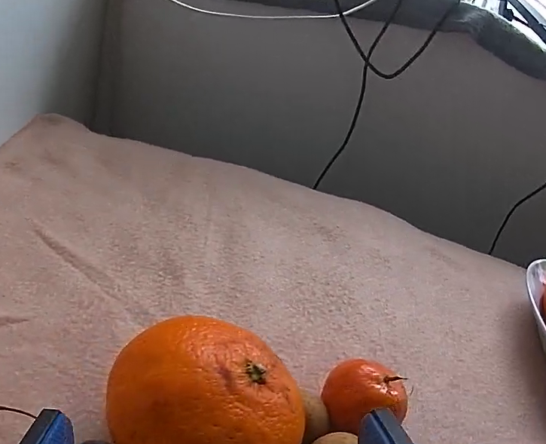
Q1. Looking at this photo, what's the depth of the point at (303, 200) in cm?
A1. That's 34.9 cm.

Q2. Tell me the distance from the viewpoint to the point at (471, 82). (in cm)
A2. Maybe 44.8 cm.

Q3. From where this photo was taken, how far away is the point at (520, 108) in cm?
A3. Roughly 45.9 cm from the viewpoint.

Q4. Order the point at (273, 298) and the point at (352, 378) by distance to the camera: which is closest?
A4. I'd say the point at (352, 378).

